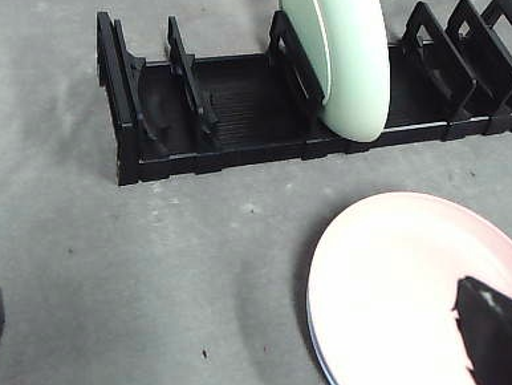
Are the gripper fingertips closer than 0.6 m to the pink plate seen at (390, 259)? Yes
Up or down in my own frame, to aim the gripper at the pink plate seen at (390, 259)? Down
